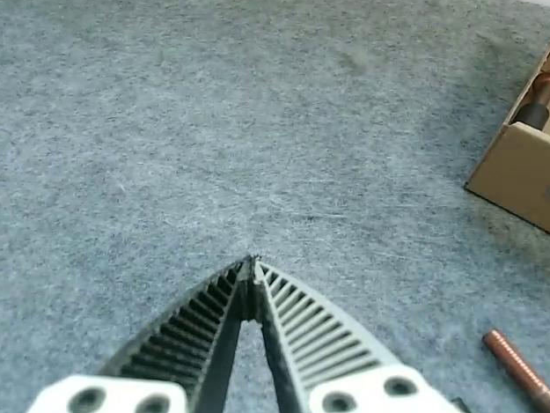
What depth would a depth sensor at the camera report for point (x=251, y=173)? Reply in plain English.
The depth is 23.8 cm.
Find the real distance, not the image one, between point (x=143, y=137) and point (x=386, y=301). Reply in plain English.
About 17.7 cm.
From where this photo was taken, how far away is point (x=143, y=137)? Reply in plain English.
I'd say 25.6 cm.
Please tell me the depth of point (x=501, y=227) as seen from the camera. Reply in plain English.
It's about 21.6 cm away.
